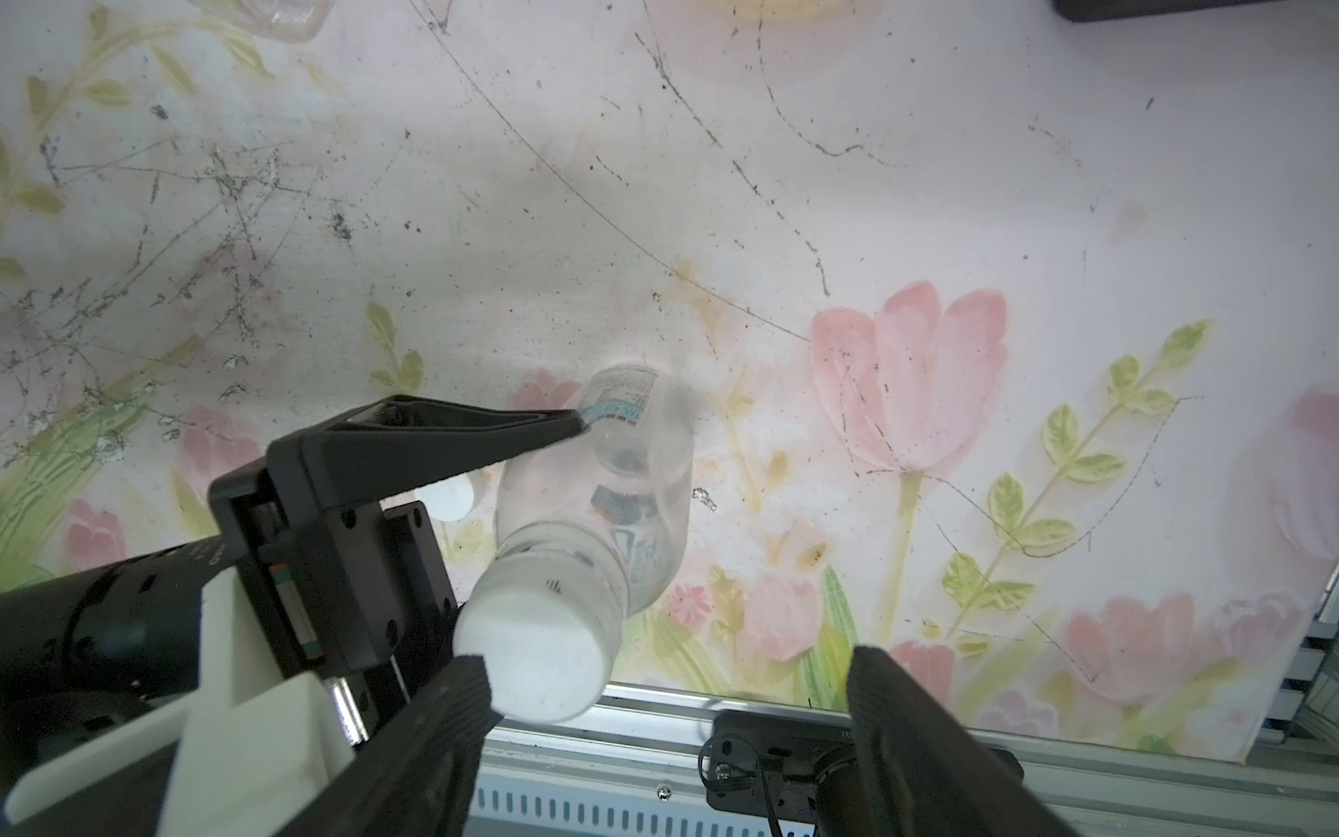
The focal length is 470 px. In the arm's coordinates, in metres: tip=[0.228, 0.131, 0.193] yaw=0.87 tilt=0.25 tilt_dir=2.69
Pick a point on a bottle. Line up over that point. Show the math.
Bottle: pixel (593, 498)
Where the gripper would land: (686, 433)
Offset right in the image ≈ -0.026 m
Offset up in the image ≈ 0.012 m, ignoring height (the point only appears below the landing spot because of the viewpoint)
Image right, in the arm's axes = (cos(yaw), sin(yaw)) = (cos(0.87), sin(0.87)) = (0.645, 0.764)
Image up, in the arm's axes = (-sin(yaw), cos(yaw)) = (-0.764, 0.645)
Move = offset right · image right + offset up · image up = -0.026 · (0.645, 0.764) + 0.012 · (-0.764, 0.645) = (-0.026, -0.012) m
Goal = tip + move = (0.228, 0.131) + (-0.026, -0.012) = (0.202, 0.119) m
Length of the move = √((-0.026)² + (-0.012)²) = 0.029 m
Lined up before the move (within 0.02 m)? 0.029 ≥ 0.02, so no
